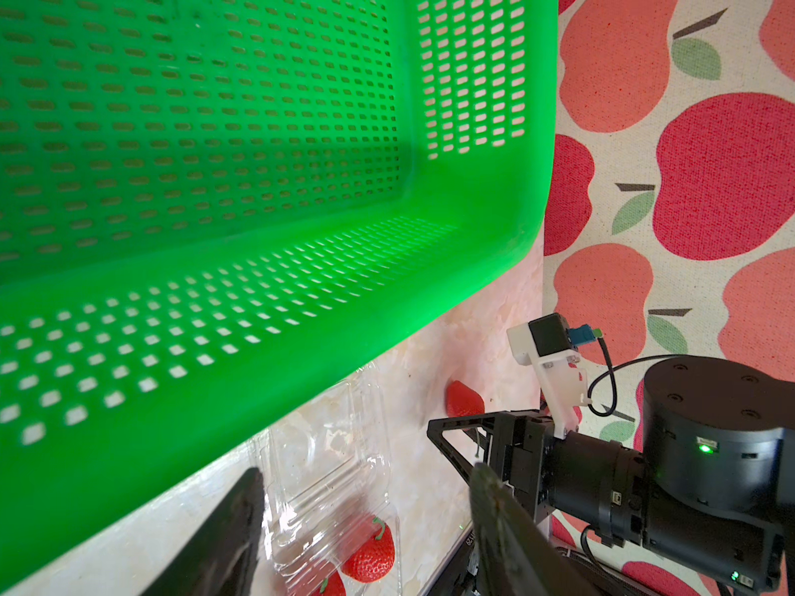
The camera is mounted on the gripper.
The strawberry at <369, 563> lies at roughly 9.2 inches from the camera.
The off-center distance of the strawberry at <369, 563> from the gripper centerline is 0.2 inches right.
The hand-frame displacement from the fingertips to the green basket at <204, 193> is 3.0 inches left, 2.2 inches up and 4.0 inches forward.
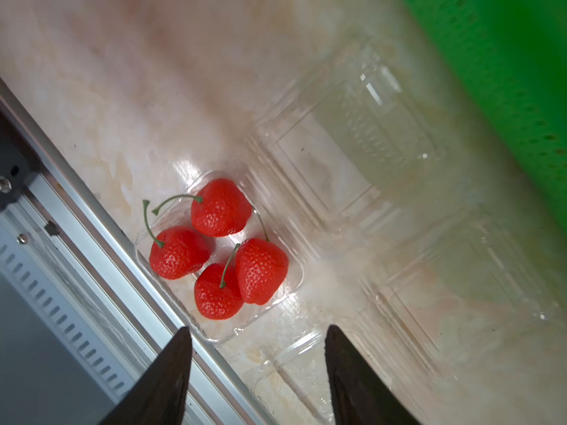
The small glossy red strawberry at <262, 261> lies at roughly 6.3 inches from the camera.
The off-center distance of the small glossy red strawberry at <262, 261> from the gripper centerline is 0.2 inches right.
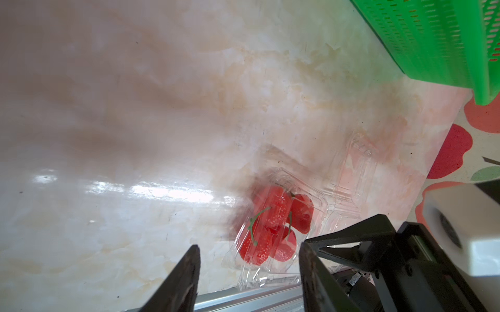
The green basket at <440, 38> lies at roughly 7.0 inches from the camera.
The off-center distance of the green basket from the gripper centerline is 7.7 inches right.
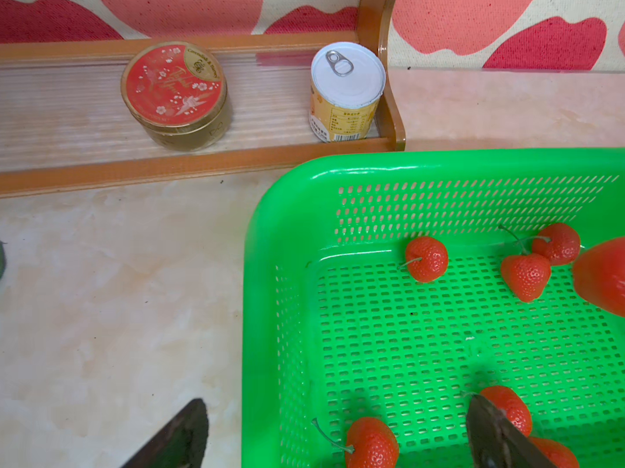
The can at <348, 70> lies at roughly 11.3 inches from the camera.
The off-center distance of the can at <348, 70> from the gripper centerline is 0.6 inches right.
